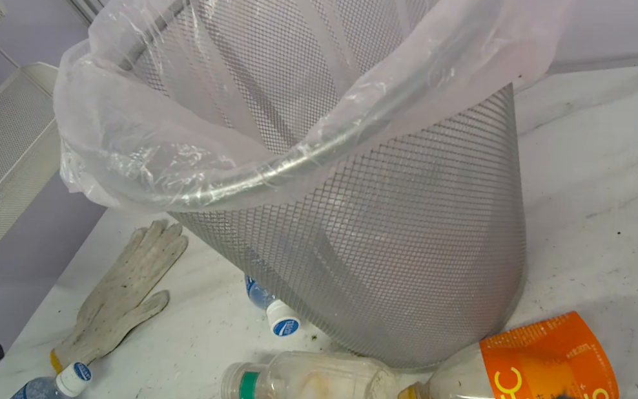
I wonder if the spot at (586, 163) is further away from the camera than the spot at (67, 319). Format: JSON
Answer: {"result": false}
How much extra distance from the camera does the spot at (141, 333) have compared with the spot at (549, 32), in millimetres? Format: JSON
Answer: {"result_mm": 379}
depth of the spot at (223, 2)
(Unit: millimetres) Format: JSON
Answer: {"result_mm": 351}
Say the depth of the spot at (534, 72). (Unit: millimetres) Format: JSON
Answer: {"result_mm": 205}
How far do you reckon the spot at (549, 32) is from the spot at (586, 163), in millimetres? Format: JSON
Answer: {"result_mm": 281}
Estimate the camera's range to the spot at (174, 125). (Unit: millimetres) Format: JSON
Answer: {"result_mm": 204}
